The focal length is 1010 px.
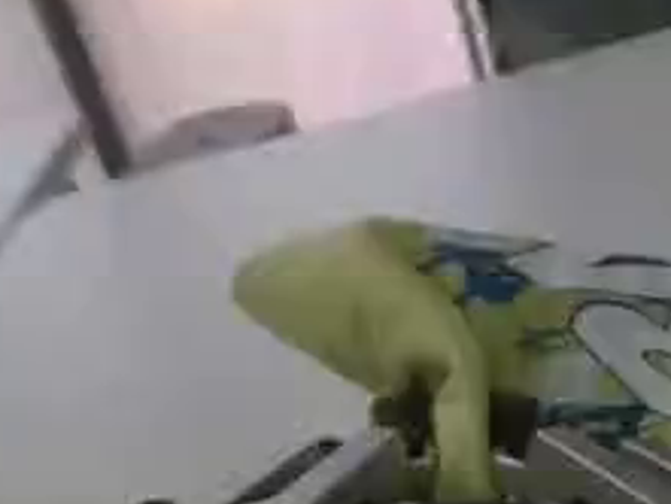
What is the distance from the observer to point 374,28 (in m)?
1.708

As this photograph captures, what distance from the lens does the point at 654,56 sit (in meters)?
0.571

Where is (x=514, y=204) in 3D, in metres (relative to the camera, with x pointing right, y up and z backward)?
(0.086, 0.023, -0.472)

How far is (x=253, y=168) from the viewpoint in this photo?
2.011 feet

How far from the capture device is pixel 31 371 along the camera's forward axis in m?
0.480

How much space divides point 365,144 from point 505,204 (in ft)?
0.457

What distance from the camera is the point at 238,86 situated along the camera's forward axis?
5.878 feet

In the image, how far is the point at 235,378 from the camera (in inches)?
16.50

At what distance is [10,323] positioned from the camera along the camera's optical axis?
1.748ft

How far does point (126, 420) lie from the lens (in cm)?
41.9

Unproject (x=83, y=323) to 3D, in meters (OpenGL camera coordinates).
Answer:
(-0.123, -0.034, -0.506)

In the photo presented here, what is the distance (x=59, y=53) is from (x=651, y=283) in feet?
5.168

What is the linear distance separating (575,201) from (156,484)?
0.723ft

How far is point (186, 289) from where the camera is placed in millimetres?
504

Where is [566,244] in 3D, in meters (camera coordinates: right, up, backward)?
(0.100, 0.004, -0.427)
